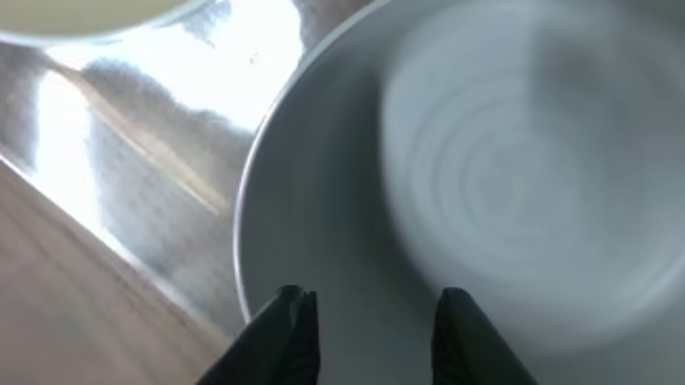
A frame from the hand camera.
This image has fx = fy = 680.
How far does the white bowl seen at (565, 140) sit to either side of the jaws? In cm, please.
Right 5 cm
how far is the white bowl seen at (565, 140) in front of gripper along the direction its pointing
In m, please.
0.08 m
